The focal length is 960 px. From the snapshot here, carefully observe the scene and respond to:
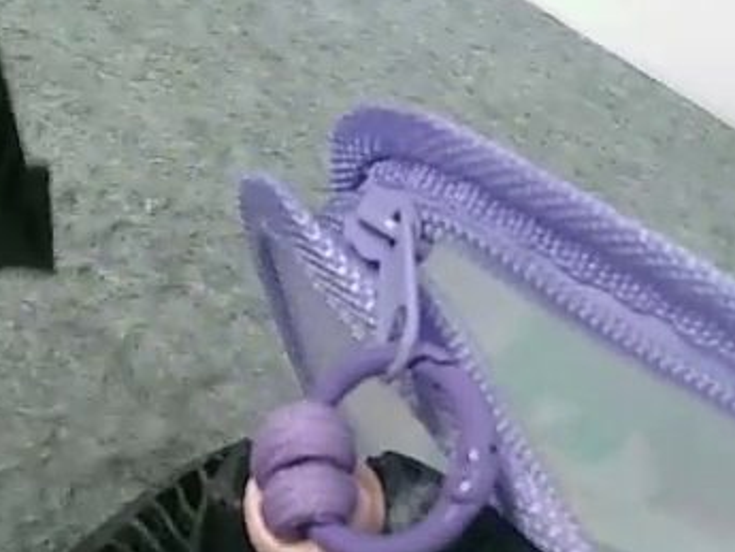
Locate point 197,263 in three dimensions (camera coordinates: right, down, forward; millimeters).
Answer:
(-64, -5, 361)

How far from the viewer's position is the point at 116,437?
304mm

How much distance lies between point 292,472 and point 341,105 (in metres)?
0.361

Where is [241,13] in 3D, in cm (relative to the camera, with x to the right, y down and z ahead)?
(-6.2, -12.9, 47.6)

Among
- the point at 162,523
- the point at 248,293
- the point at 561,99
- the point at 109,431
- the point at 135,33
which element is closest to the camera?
the point at 162,523

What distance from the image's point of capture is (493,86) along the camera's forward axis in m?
0.489

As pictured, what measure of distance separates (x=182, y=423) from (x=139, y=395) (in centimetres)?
1.7

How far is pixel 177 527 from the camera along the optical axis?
0.342 ft

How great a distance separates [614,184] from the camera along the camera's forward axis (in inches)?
18.08

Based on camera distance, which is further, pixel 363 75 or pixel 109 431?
pixel 363 75

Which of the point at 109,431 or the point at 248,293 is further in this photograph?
the point at 248,293

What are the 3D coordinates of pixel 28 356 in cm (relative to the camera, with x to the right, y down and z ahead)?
(-11.1, 2.7, 31.7)

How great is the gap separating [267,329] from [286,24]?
0.195 metres

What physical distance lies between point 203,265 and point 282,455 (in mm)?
264

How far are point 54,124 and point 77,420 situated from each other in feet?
0.466

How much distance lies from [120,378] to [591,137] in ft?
0.896

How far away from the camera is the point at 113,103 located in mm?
409

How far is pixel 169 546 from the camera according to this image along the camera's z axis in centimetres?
10.1

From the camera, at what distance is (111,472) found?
29.7cm

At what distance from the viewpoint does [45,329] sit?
1.068 ft

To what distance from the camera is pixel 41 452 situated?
295 millimetres

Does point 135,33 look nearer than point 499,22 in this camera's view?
Yes

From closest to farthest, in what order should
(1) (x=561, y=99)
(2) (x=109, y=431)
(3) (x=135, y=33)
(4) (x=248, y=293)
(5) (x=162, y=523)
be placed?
(5) (x=162, y=523), (2) (x=109, y=431), (4) (x=248, y=293), (3) (x=135, y=33), (1) (x=561, y=99)
